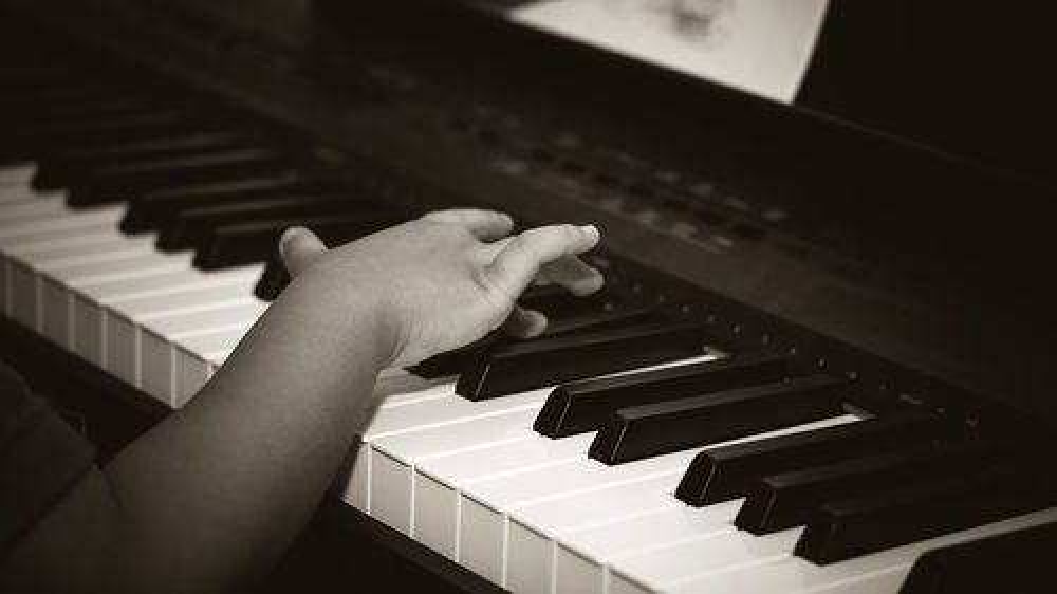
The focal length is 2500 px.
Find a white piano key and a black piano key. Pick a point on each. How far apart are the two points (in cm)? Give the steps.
White piano key: at (557, 491), depth ≈ 74.6 cm
Black piano key: at (795, 455), depth ≈ 76.4 cm
Gap in the image plane ≈ 7.4 cm
Depth gap = 76.4 - 74.6 = 1.8 cm
Total distance = √(gap in the image plane² + depth gap²) = √(7.4² + 1.8²) = 7.6 cm
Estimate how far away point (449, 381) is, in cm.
83.7
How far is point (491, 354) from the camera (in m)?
0.831
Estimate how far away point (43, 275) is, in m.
0.928
